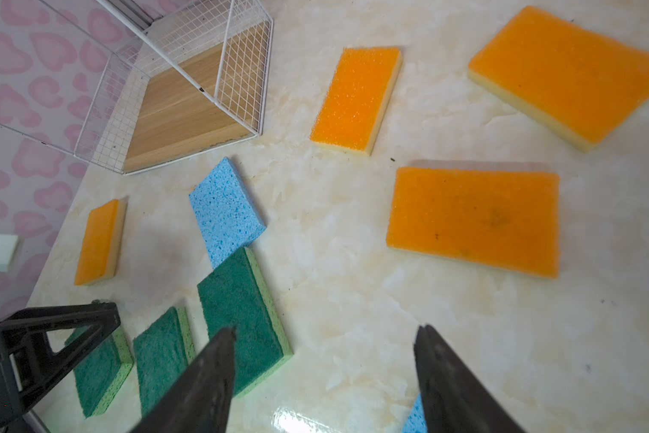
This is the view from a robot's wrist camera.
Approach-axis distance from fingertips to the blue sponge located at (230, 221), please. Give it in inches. 8.9 inches
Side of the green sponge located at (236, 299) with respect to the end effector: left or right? left
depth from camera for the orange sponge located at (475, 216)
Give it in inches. 8.6 inches
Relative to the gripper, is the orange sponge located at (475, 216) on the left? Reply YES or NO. NO
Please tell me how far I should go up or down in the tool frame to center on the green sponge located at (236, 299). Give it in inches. 5.8 inches down
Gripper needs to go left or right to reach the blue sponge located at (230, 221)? left
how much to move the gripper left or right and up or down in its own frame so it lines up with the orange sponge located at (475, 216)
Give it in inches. 4.6 inches to the right and 1.3 inches down
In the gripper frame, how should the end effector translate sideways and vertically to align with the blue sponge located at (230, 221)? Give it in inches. 4.3 inches to the left and 4.3 inches down
